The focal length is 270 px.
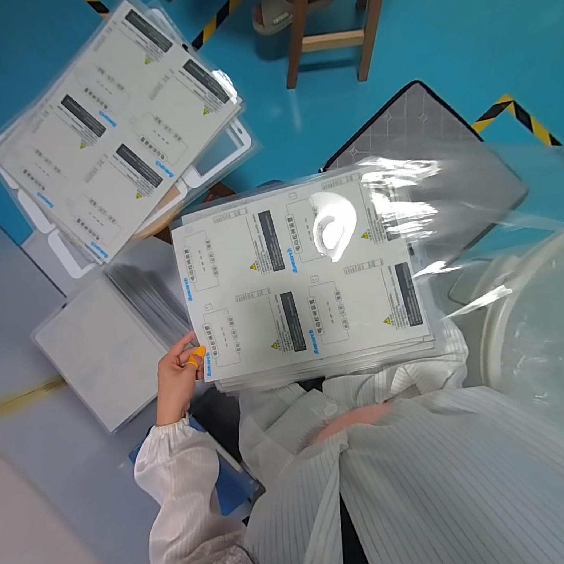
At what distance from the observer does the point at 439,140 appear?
58.0cm

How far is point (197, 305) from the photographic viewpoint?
0.460 meters

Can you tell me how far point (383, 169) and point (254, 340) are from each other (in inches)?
13.50

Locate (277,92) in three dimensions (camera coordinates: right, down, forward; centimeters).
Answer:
(-2.2, -75.4, 107.8)

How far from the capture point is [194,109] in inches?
17.83

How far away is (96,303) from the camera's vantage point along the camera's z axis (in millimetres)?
828

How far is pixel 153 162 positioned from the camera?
462mm

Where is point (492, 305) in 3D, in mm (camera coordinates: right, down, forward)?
(379, 43, 513)

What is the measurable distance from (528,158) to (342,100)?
0.741 metres

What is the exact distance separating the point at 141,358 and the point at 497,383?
0.873m

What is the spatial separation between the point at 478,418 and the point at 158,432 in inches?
15.08

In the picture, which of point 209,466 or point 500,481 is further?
point 209,466

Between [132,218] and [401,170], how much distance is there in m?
0.455

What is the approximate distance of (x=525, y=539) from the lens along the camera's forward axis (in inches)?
6.78

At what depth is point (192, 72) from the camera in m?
0.454

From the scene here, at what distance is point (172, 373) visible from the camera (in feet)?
1.378

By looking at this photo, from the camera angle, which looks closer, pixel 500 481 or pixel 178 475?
pixel 500 481

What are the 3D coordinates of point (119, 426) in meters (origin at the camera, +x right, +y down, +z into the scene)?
(-0.501, 0.443, 0.812)

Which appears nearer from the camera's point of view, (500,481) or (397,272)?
(500,481)

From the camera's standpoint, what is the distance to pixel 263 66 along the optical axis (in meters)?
1.044

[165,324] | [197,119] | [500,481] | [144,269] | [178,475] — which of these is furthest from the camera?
[144,269]

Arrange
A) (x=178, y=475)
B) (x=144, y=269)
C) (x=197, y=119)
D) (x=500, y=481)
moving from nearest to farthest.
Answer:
(x=500, y=481) < (x=178, y=475) < (x=197, y=119) < (x=144, y=269)

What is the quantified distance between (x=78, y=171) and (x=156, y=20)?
294 millimetres
